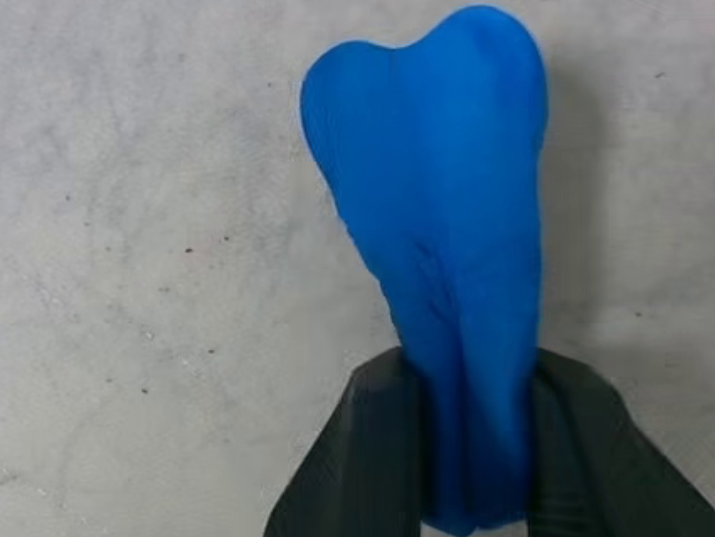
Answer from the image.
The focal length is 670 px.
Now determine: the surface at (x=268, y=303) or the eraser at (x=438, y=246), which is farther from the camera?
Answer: The farther one is the surface at (x=268, y=303).
